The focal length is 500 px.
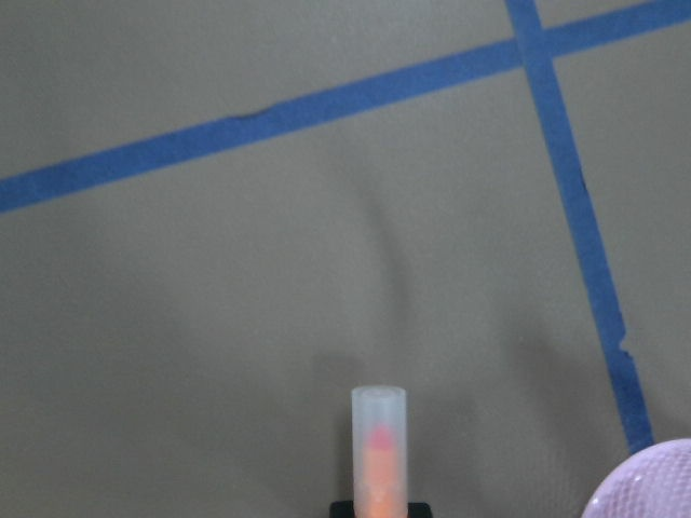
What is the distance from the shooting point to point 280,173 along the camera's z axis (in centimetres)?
16.3

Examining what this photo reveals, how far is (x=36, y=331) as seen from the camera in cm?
15.8

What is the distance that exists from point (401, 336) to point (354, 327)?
0.02 m

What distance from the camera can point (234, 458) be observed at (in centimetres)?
16.4

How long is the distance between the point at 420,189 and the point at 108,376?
0.387ft

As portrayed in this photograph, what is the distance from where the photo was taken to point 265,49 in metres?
0.16

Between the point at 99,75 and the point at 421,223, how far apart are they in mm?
113

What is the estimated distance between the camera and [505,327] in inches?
6.68

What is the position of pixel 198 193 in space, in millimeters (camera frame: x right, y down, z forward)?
(-47, -22, 161)

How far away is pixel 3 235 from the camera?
0.515 feet

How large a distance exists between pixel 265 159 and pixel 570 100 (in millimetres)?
105

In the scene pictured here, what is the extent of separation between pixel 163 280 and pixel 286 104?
6.9 centimetres

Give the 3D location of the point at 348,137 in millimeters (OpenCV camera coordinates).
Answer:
(1, -41, 164)

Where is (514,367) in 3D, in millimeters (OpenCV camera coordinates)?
(57, 36, 170)

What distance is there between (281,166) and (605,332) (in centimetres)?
12.4

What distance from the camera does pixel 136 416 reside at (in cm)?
16.1

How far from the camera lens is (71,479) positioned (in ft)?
0.53

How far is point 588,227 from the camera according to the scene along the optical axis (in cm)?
17.1
